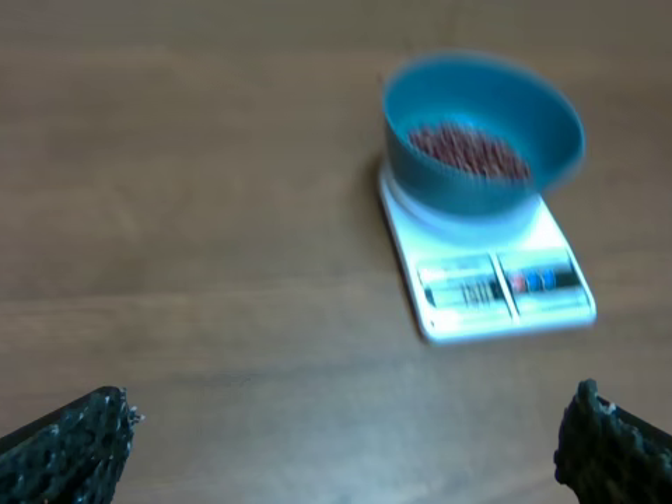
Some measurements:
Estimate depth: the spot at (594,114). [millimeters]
Approx. 560 millimeters
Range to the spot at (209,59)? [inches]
Approx. 21.9 inches
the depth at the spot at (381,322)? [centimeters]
Approx. 36.0 centimeters
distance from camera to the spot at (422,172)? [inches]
Approx. 13.4 inches
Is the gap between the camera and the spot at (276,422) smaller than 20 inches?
Yep
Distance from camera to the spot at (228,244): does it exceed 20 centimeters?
Yep
